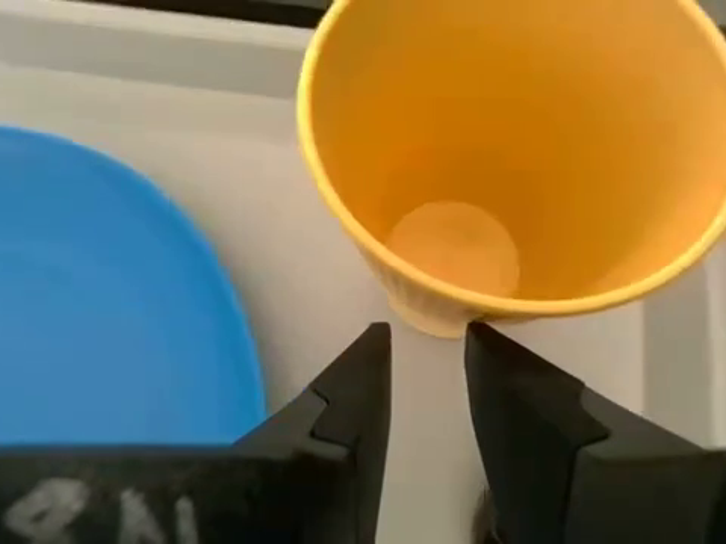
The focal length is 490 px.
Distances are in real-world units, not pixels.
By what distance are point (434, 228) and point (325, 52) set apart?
0.306 ft

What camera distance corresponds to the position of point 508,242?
168 mm

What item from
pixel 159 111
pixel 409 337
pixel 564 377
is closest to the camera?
pixel 564 377

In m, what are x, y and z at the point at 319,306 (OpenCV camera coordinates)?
(-0.017, 0.013, 0.196)

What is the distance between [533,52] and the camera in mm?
108

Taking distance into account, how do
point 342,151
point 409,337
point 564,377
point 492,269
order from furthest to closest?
point 409,337, point 492,269, point 342,151, point 564,377

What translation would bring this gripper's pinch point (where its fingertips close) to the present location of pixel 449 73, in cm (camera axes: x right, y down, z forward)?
(0.5, -6.6, 0.8)

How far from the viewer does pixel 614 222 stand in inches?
4.33

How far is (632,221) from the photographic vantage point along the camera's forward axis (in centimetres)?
10.2

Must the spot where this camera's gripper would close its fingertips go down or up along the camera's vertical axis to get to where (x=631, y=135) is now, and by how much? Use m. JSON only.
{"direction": "up", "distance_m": 0.047}

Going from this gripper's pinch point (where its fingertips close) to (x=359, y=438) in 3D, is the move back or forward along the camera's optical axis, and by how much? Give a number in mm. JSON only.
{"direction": "back", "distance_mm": 43}

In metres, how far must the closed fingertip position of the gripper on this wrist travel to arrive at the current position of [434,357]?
0.082

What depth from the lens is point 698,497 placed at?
0.041 meters

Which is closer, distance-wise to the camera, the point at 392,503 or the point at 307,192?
the point at 392,503

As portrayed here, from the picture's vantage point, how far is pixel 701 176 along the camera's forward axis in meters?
0.084

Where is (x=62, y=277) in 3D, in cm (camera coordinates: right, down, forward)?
(-11.8, 0.2, 19.9)

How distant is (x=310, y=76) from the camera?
8.4 cm

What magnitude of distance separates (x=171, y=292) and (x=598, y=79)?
15.4cm

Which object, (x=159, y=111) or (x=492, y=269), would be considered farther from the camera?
(x=159, y=111)

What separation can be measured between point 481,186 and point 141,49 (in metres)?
0.158

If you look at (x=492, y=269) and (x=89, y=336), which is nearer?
(x=492, y=269)

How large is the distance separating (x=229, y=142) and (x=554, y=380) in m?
0.184

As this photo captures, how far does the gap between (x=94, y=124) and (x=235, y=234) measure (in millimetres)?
87

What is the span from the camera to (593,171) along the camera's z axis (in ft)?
0.383

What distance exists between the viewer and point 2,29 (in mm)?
216

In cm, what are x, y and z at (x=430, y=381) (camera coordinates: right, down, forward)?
(2.6, 4.1, 18.6)
